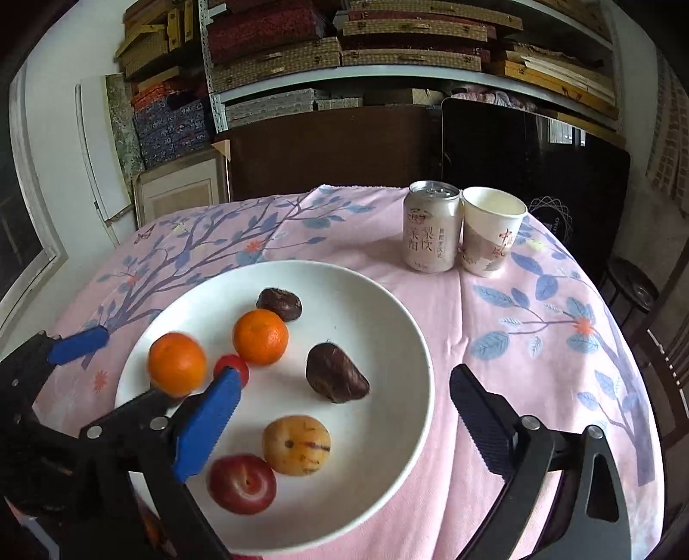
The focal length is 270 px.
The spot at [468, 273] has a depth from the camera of 27 cm.
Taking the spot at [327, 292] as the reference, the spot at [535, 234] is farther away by 6 cm.
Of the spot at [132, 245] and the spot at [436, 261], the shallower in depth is the spot at [436, 261].
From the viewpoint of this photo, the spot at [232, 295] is 25 cm away.
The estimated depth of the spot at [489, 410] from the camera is 7 cm.
